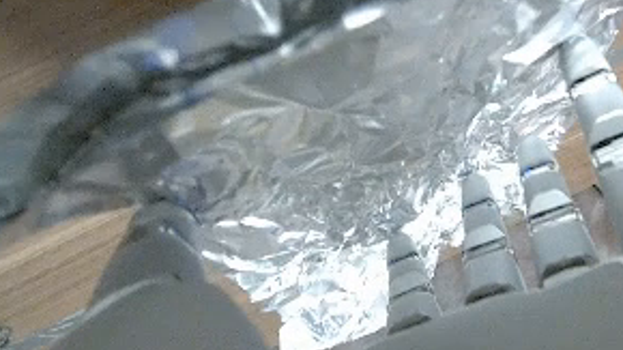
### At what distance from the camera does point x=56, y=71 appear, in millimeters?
166mm

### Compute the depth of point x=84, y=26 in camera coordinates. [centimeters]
15.5cm

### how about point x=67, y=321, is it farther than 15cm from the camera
yes

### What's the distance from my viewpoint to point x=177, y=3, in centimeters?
15.7cm

